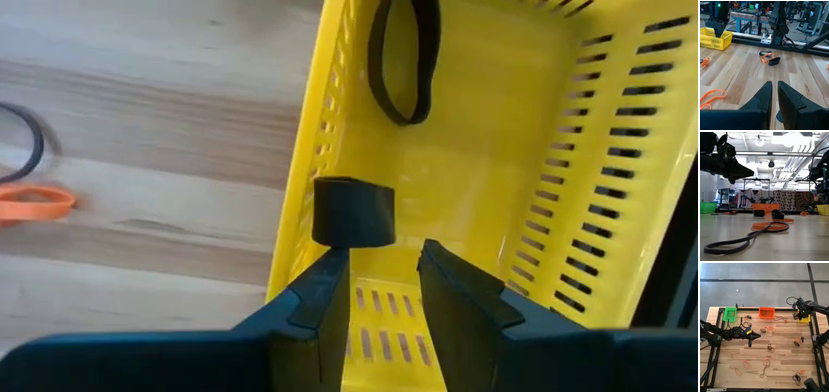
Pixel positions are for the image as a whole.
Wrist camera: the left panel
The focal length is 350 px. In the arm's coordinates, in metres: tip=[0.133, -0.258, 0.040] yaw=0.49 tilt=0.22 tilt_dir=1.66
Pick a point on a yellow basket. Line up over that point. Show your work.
Yellow basket: pixel (523, 164)
Where the gripper would land: (371, 220)
Offset right in the picture ≈ 0.069 m
Offset up in the picture ≈ 0.025 m
Picture right, in the arm's axes = (cos(yaw), sin(yaw)) = (cos(0.49), sin(0.49)) = (0.882, 0.471)
Picture up, in the arm's axes = (-sin(yaw), cos(yaw)) = (-0.471, 0.882)
Move = offset right * picture right + offset up * picture up = 0.069 * (0.882, 0.471) + 0.025 * (-0.471, 0.882) = (0.049, 0.055) m
New position = tip + move = (0.133, -0.258) + (0.049, 0.055) = (0.182, -0.203) m
Distance to move = sqrt(0.049^2 + 0.055^2) = 0.074 m
Lined up before moving (within 0.02 m)? 0.074 >= 0.02, so no
